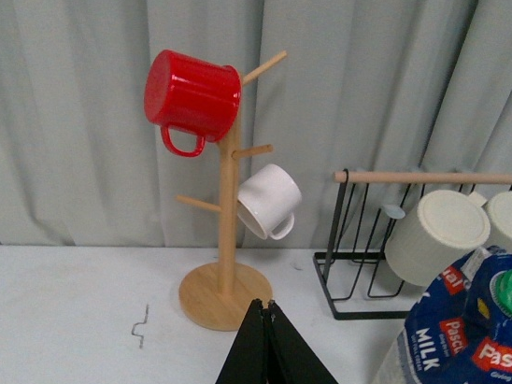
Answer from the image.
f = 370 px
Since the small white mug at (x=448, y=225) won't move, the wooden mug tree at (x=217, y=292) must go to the right in the image to meet it.
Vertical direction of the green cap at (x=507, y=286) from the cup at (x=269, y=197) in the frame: down
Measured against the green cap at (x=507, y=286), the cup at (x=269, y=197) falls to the left in the image.
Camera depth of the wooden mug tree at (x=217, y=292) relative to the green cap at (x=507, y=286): farther.
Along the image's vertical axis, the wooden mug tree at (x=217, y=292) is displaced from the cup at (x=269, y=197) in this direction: down.
